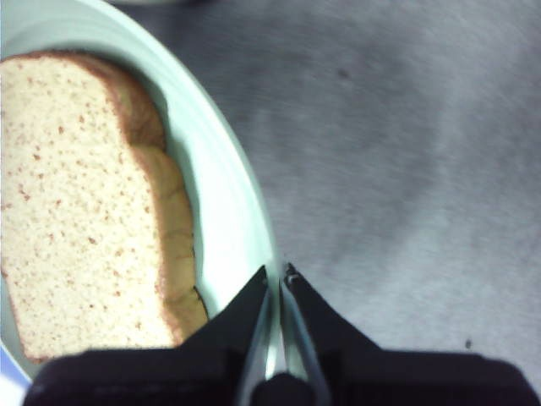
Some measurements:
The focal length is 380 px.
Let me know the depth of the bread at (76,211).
around 16.2 centimetres
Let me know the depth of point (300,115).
around 23.6 centimetres
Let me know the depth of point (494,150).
around 20.0 centimetres
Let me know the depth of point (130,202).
around 15.1 centimetres
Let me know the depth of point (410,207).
around 21.6 centimetres
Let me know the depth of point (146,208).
around 14.9 centimetres
